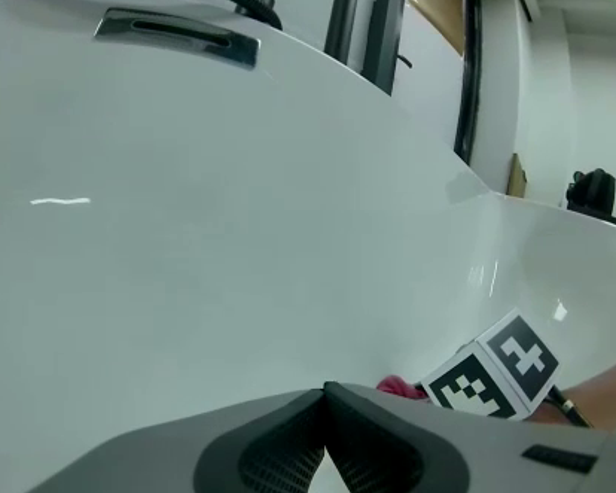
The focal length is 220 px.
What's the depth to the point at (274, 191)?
165 mm
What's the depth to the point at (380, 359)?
252 mm
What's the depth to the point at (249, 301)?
160 mm
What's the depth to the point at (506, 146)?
1079 mm
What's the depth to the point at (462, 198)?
365 mm
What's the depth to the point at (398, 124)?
241 mm
